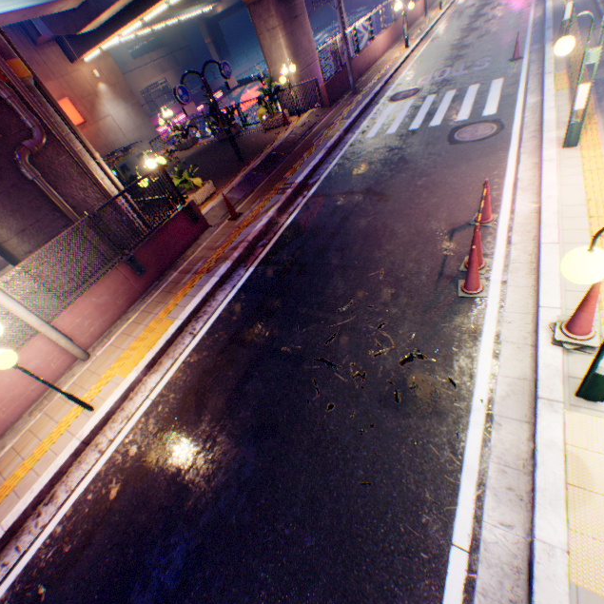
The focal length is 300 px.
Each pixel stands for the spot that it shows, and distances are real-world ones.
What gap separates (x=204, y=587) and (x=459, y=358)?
415cm

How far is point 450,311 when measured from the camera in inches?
189

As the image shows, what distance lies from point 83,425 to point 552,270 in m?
8.13

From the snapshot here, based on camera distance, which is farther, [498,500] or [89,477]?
[89,477]

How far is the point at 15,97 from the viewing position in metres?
6.43

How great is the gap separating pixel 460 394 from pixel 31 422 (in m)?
7.76

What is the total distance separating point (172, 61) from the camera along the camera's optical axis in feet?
174

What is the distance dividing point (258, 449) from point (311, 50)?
1888 cm

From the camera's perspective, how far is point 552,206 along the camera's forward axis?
17.5 ft

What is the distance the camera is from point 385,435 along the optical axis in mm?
3864

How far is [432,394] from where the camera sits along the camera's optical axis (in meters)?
4.02

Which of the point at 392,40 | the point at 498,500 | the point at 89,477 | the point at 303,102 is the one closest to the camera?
the point at 498,500

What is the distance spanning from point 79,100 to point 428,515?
3038cm

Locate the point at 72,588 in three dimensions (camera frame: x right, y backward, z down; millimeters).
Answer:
(-2899, -3845, 3617)

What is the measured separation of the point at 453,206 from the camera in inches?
261

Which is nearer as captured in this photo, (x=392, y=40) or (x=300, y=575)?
(x=300, y=575)

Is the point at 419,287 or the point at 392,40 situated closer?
the point at 419,287

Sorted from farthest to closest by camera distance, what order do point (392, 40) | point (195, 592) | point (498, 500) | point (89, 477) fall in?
point (392, 40)
point (89, 477)
point (195, 592)
point (498, 500)

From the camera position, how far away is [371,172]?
908cm

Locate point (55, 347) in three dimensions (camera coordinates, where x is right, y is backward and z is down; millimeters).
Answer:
(-5300, -6533, 981)

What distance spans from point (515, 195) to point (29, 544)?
403 inches

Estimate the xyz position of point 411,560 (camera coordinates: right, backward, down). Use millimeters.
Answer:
(1069, -2987, 2533)

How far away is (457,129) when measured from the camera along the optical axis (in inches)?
360
